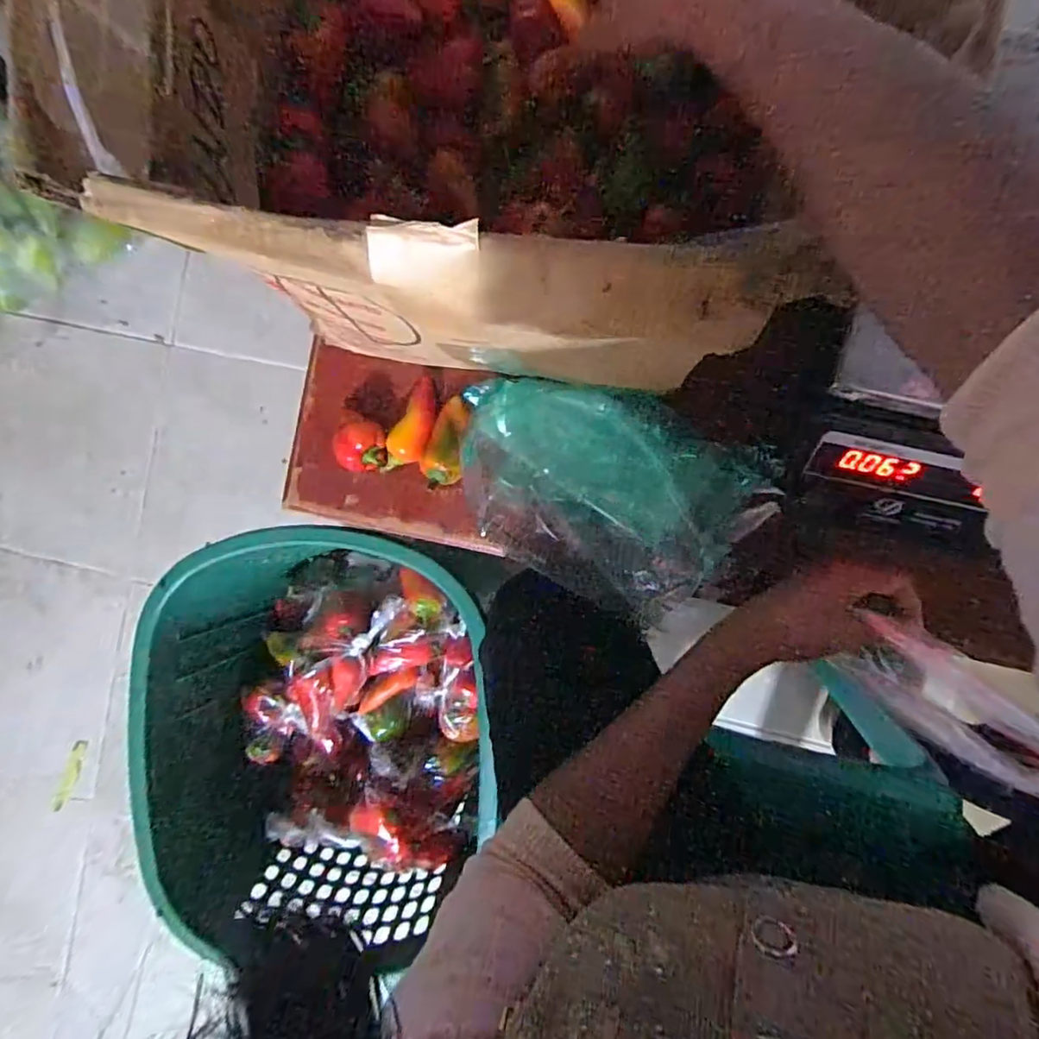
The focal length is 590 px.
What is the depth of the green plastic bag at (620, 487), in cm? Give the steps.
Endpoints: (472, 393), (724, 562)
True size: about 23.4 cm
Size in pixels = sqrt((724 - 472)^2 + (562 - 393)^2) = 303 px
Distance = focal length * true size / size in pixels = 590 * 23.4 / 303 = 45.6 cm
